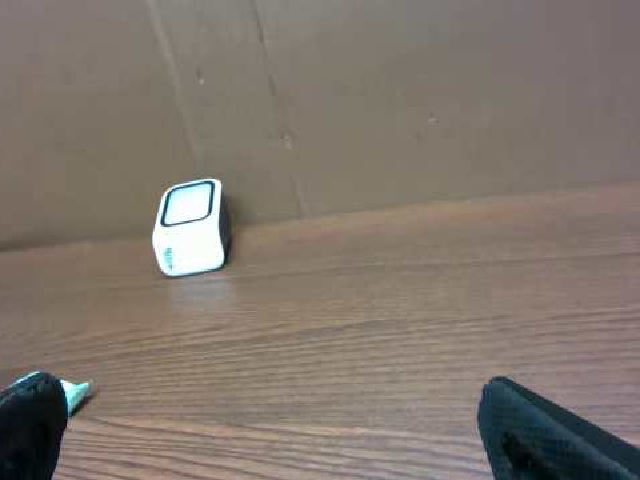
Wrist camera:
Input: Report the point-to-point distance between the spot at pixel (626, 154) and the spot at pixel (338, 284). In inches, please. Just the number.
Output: 15.4
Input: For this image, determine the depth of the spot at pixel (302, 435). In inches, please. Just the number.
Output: 12.1
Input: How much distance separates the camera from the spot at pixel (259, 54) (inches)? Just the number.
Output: 22.1
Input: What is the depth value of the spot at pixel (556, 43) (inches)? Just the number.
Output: 20.2
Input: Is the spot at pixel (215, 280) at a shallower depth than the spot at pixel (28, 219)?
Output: yes
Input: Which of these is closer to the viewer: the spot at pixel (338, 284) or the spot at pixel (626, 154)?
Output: spot at pixel (338, 284)
